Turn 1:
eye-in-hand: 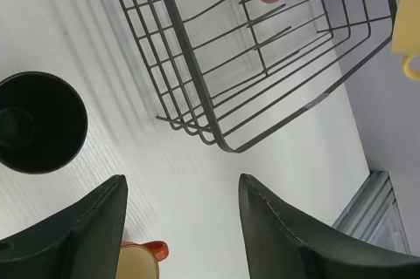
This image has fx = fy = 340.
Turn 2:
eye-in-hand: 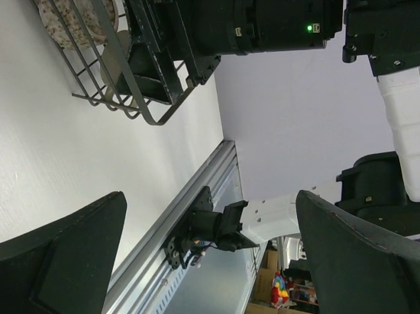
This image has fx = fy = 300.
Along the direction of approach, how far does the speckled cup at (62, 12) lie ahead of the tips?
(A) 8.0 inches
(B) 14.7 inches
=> A
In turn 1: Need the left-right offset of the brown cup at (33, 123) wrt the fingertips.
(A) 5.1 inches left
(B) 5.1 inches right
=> A
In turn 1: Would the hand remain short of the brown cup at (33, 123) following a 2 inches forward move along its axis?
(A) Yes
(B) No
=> A
